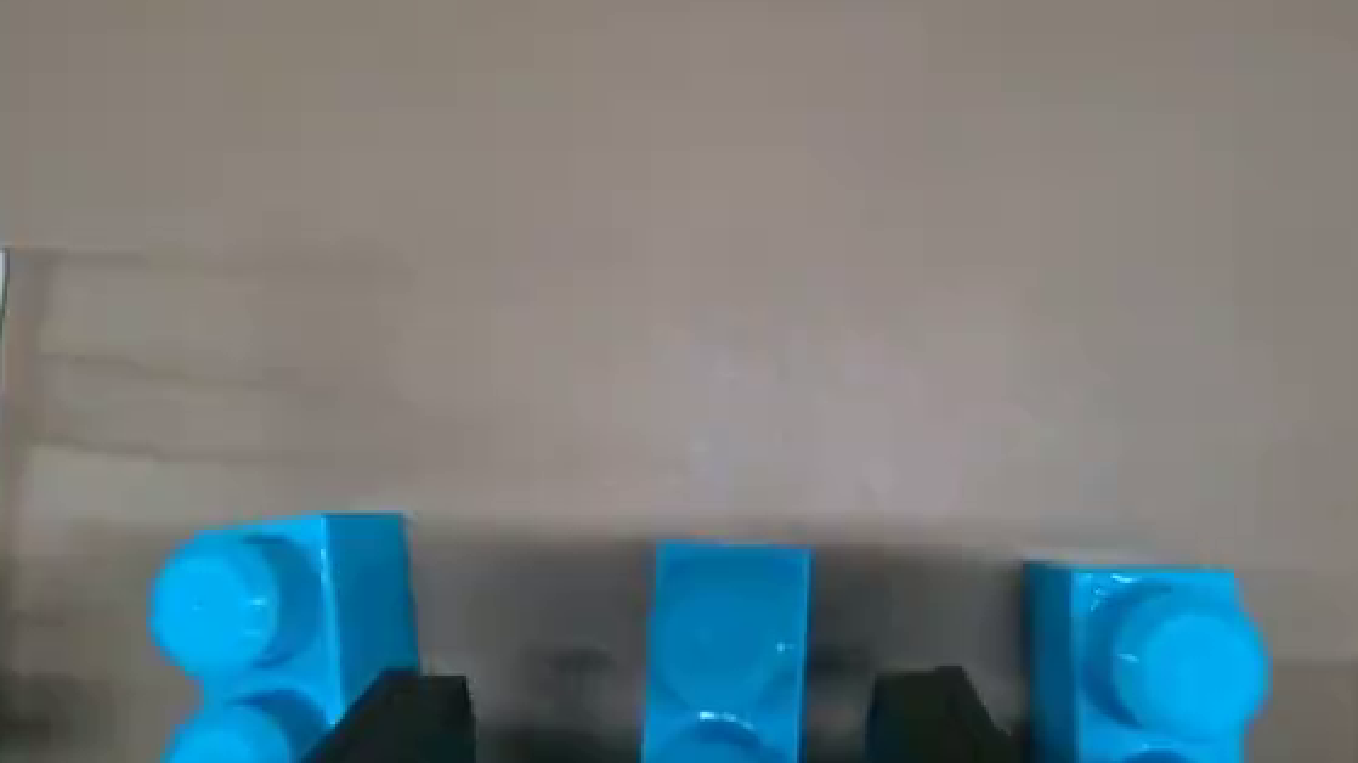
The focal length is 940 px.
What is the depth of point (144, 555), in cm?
23.5
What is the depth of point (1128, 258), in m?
0.226
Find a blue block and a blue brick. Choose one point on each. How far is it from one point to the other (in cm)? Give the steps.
Blue block: pixel (732, 603), depth ≈ 17.5 cm
Blue brick: pixel (283, 615), depth ≈ 17.9 cm
Offset in the image plane ≈ 8.6 cm
Depth offset = 17.9 − 17.5 = 0.4 cm
Distance = √(offset in the image plane² + depth offset²) = √(8.6² + 0.4²) = 8.6 cm
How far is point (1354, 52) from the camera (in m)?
0.229
